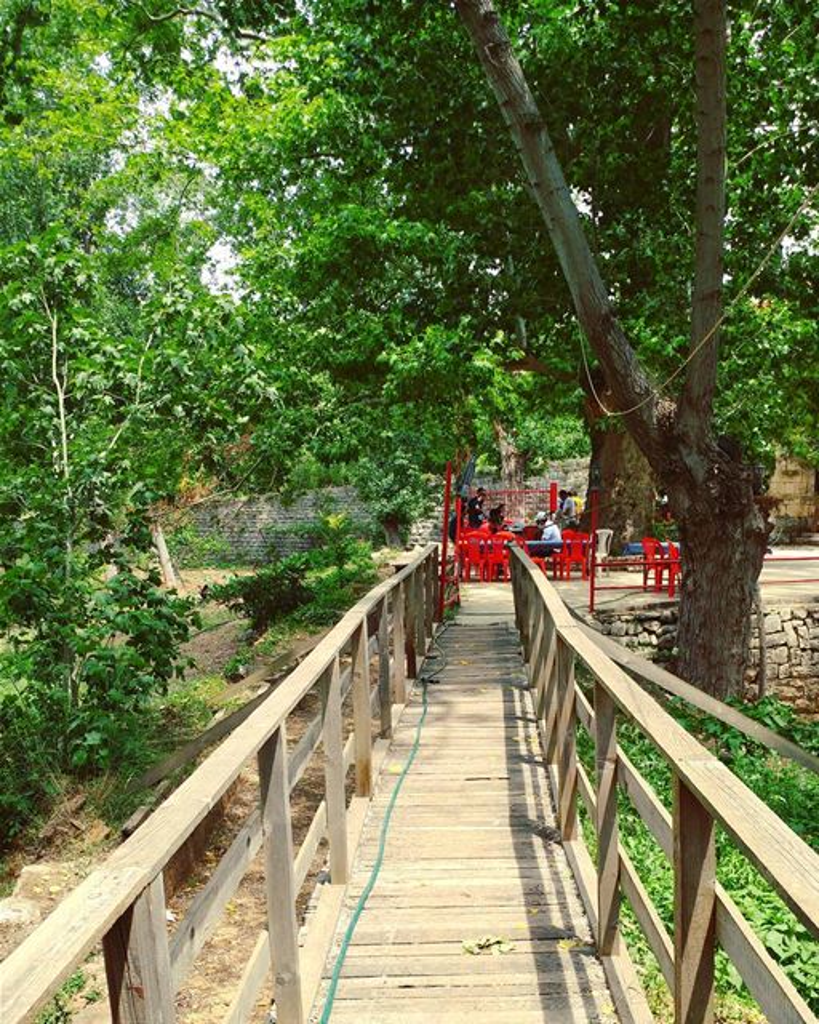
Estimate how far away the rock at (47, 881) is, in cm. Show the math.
Endpoints: (14, 885), (76, 878)
Actual size: about 34.5 cm
Size in pixels = sqrt((76 - 14)^2 + (885 - 878)^2) = 62 px
Focal length: about 900 px
Distance = focal length * actual size / size in pixels = 900 * 34.5 / 62 = 500.8 cm
